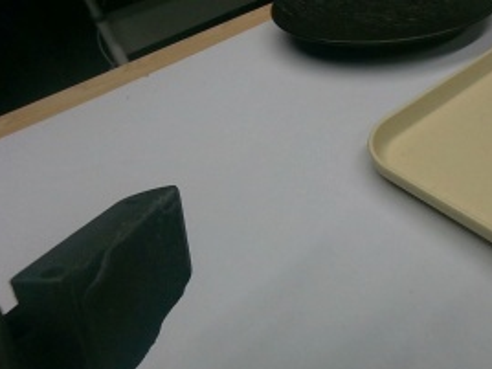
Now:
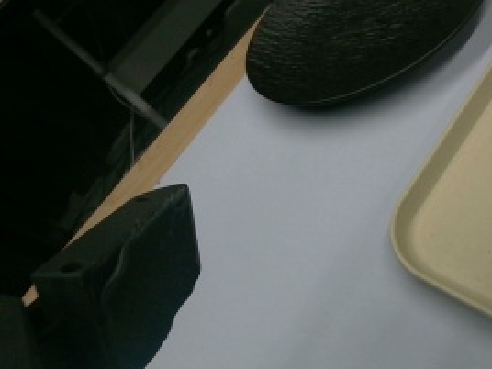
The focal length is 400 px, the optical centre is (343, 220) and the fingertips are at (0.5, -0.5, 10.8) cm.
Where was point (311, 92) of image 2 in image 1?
[325, 30]
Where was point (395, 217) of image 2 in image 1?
[378, 128]
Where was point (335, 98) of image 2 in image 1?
[347, 41]
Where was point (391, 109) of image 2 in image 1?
[393, 71]
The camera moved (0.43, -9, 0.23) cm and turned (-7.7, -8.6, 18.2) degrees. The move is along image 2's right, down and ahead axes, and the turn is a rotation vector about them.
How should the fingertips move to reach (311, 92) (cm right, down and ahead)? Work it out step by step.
In image 1: (325, 30)
Lens distortion: small
Corrected for the turn = (325, 30) rotated by (7.7, 8.6, -18.2) degrees = (314, -31)
Shift in y = -31 - 92 = -123 px
Pixels from centre = -31 - 220 = -251 px
Depth = (focal length * move down - pixels from centre * move ahead) / shift = (400 * (-9) - (-251) * 0.23) / (-123) = (-3600 - (-57.73)) / (-123) = -3542.27 / (-123) = 28.8 cm
Right of the camera = (x - centre x) * depth / focal length = (311 - 343) * 28.8 / 400 = -2.3 cm
Down from the camera = (y - centre y) * depth / focal length = (92 - 220) * 28.8 / 400 = -9.2 cm
Offset = (right, down, depth) - fingertips = (-2.3, -9.2, 28.8) - (0.5, -0.5, 10.8) = (-2.8, -8.7, 18.0) cm
Is that point where the fingertips would close? no
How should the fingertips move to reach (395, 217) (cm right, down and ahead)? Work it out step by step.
In image 1: (378, 128)
Lens distortion: small
Corrected for the turn = (378, 128) rotated by (7.7, 8.6, -18.2) degrees = (400, 51)
Shift in y = 51 - 217 = -166 px
Pixels from centre = 51 - 220 = -169 px
Depth = (focal length * move down - pixels from centre * move ahead) / shift = (400 * (-9) - (-169) * 0.23) / (-166) = (-3600 - (-38.87)) / (-166) = -3561.13 / (-166) = 21.5 cm
Right of the camera = (x - centre x) * depth / focal length = (395 - 343) * 21.5 / 400 = 2.8 cm
Down from the camera = (y - centre y) * depth / focal length = (217 - 220) * 21.5 / 400 = -0.2 cm
Offset = (right, down, depth) - fingertips = (2.8, -0.2, 21.5) - (0.5, -0.5, 10.8) = (2.3, 0.3, 10.7) cm
Is that point where the fingertips would close? no
